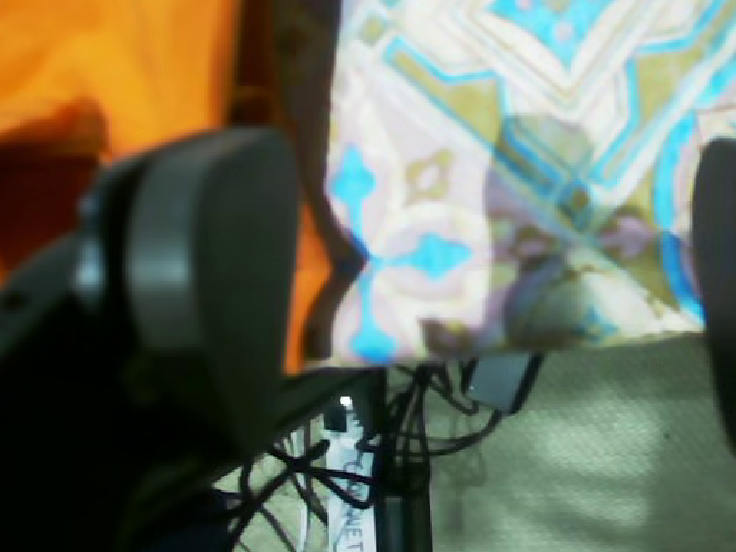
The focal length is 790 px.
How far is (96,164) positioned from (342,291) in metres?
0.075

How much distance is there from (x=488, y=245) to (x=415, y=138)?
0.036 m

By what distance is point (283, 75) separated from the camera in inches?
8.83

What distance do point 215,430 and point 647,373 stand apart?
0.926m

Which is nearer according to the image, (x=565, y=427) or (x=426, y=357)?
(x=426, y=357)

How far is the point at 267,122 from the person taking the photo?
21.5 centimetres

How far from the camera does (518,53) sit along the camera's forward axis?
205 millimetres

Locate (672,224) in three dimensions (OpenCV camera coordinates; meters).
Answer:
(0.079, -0.013, 0.196)

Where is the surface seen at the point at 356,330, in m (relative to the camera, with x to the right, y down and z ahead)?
(-0.002, 0.015, 0.221)

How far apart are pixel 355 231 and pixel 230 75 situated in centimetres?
5.7

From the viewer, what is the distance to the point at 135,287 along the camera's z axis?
80 millimetres

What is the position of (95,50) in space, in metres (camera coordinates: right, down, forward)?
(-0.070, -0.059, 0.214)

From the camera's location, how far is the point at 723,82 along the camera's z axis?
0.622 feet

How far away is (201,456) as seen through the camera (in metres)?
0.095

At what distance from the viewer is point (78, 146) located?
0.719ft

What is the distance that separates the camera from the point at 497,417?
983 millimetres

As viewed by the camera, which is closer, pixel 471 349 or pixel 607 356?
pixel 471 349

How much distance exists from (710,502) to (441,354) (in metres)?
0.853

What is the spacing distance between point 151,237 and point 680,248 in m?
0.154

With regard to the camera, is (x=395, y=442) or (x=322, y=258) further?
(x=395, y=442)

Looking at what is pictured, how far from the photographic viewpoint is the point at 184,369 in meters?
0.085
